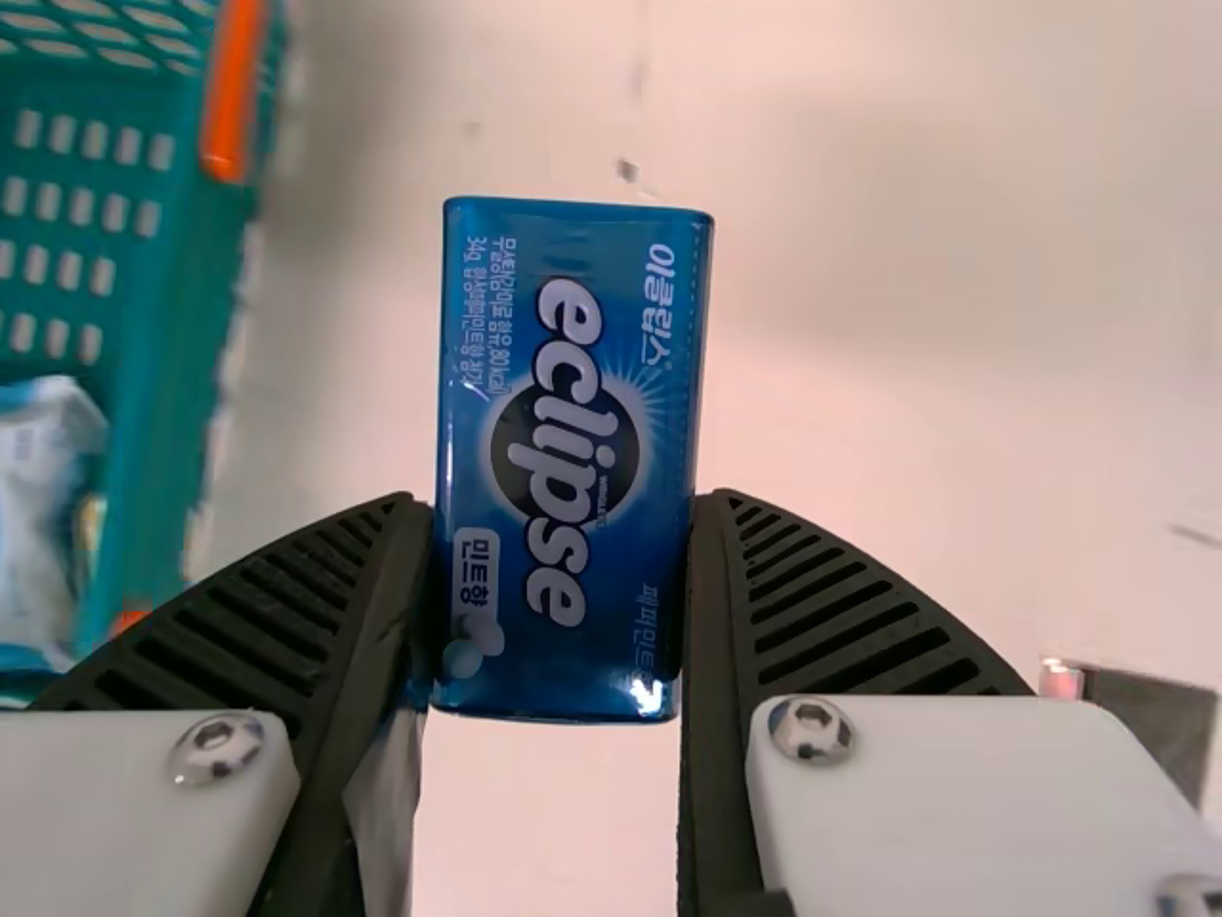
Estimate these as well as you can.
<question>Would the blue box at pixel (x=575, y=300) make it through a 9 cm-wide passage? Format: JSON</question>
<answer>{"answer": true}</answer>
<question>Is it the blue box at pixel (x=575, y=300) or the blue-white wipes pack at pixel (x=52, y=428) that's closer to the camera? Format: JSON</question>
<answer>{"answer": "blue box"}</answer>
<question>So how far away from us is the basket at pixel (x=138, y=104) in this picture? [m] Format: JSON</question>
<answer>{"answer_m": 0.264}</answer>
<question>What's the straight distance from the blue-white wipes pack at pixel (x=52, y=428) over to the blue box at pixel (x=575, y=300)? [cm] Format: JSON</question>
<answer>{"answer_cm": 23.0}</answer>
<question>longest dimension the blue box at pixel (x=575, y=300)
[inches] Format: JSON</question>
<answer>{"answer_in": 3.0}</answer>
